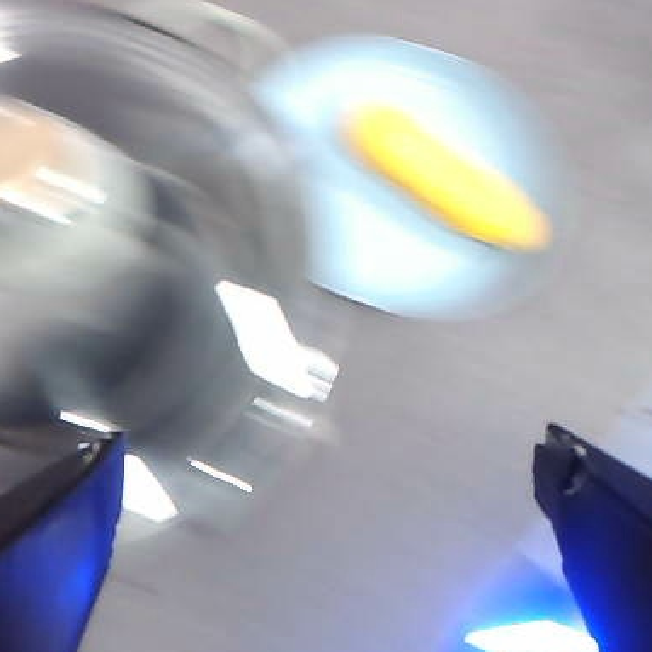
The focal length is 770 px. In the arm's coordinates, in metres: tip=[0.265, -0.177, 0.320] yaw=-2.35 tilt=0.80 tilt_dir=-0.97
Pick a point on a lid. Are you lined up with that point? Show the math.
Lid: pixel (31, 228)
Going straight down, the gripper lands at: (224, 594)
Error right in the image ~ -0.086 m
Error up in the image ~ 0.116 m
Image right, in the arm's axes = (cos(yaw), sin(yaw)) = (cos(-2.35), sin(-2.35)) = (-0.703, -0.711)
Image up, in the arm's axes = (-sin(yaw), cos(yaw)) = (0.711, -0.703)
Move = error right * image right + error up * image up = -0.086 * (-0.703, -0.711) + 0.116 * (0.711, -0.703) = (0.143, -0.020) m
Target = tip + move = (0.265, -0.177) + (0.143, -0.020) = (0.408, -0.197) m
Distance to move = sqrt(0.143**2 + (-0.020)**2) = 0.144 m
Lined up (within 0.02 m)? 0.144 >= 0.02, so no
